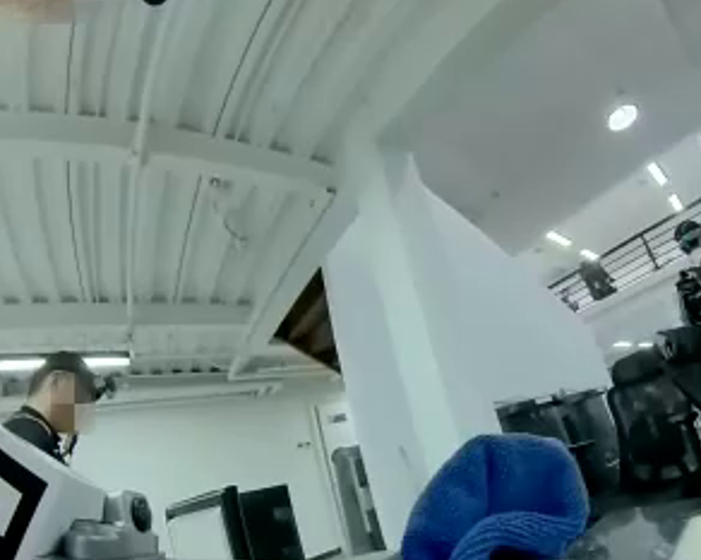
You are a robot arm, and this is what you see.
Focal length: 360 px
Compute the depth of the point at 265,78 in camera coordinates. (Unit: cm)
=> Its depth is about 168.7 centimeters.
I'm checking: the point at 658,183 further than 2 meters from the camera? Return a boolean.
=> true
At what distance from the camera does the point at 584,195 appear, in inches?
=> The camera is 236.5 inches from the point at 584,195.
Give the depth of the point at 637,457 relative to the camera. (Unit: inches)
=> It's about 49.5 inches away.
